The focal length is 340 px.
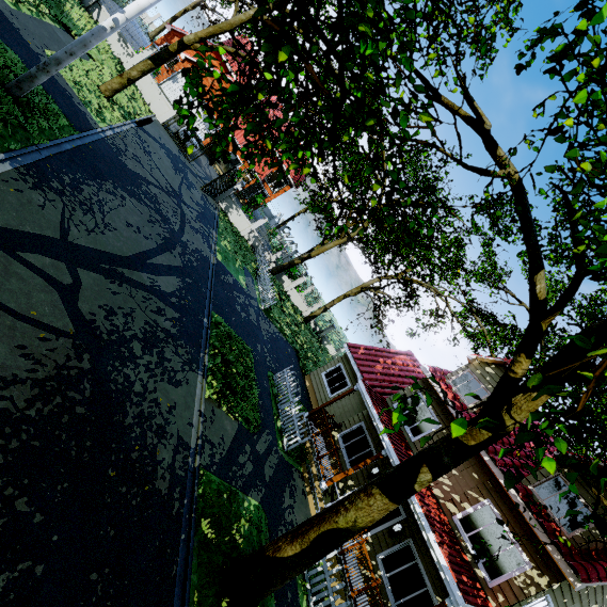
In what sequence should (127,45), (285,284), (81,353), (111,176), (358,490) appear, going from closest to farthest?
(81,353), (358,490), (111,176), (127,45), (285,284)

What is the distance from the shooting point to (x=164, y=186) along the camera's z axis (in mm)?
16670

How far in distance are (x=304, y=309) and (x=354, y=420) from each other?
1760 cm

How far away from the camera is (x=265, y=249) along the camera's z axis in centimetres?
2761

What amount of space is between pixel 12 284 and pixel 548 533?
14.6 meters

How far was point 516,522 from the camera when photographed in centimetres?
1091

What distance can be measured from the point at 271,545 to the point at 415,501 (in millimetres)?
5731

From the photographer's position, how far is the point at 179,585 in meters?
6.14

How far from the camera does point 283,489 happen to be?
1120 centimetres

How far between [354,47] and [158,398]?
7811 mm

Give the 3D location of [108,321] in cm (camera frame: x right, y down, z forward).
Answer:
(-441, 39, 789)

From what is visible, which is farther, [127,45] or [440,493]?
[127,45]

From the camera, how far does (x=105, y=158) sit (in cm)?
1219

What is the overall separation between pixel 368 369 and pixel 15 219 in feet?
53.6

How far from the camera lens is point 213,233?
67.9ft

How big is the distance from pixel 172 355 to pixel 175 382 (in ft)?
2.76

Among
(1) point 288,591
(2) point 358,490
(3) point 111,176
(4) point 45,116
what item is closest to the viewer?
(2) point 358,490

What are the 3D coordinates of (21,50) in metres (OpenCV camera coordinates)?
(-8.63, -7.77, 10.47)

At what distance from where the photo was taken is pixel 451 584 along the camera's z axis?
913 centimetres

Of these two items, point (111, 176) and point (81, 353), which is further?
point (111, 176)

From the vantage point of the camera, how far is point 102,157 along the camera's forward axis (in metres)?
12.1

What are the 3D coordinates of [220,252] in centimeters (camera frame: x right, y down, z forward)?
(-475, -296, 1959)

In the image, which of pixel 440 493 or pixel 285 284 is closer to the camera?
pixel 440 493
